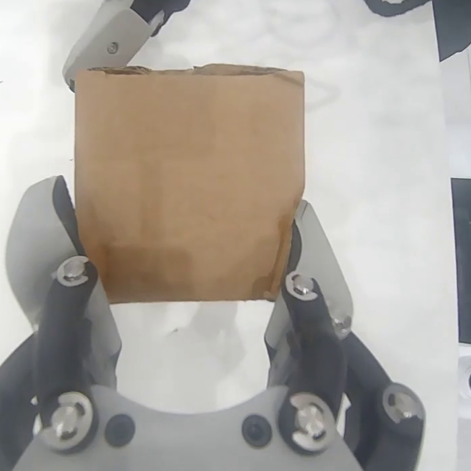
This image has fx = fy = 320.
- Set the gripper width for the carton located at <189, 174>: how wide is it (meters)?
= 0.085
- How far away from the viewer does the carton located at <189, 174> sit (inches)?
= 4.6
